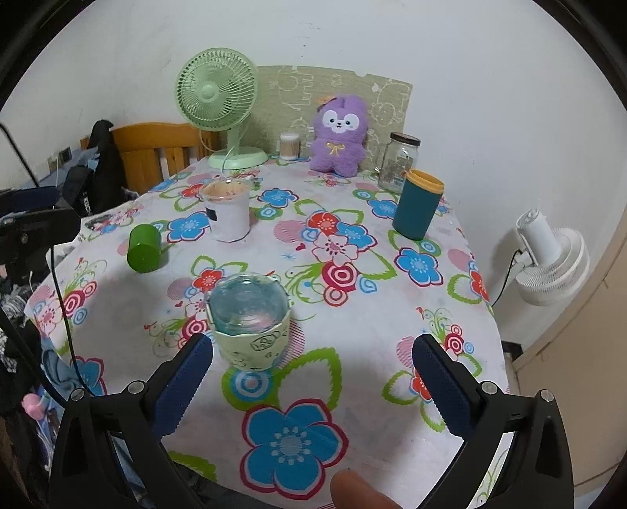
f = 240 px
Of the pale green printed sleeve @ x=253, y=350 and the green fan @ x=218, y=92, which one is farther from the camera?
The green fan.
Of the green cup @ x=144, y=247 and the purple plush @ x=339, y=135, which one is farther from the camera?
The purple plush.
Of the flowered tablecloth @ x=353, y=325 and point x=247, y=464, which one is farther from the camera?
The flowered tablecloth @ x=353, y=325.
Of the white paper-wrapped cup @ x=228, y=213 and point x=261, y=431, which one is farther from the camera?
The white paper-wrapped cup @ x=228, y=213.
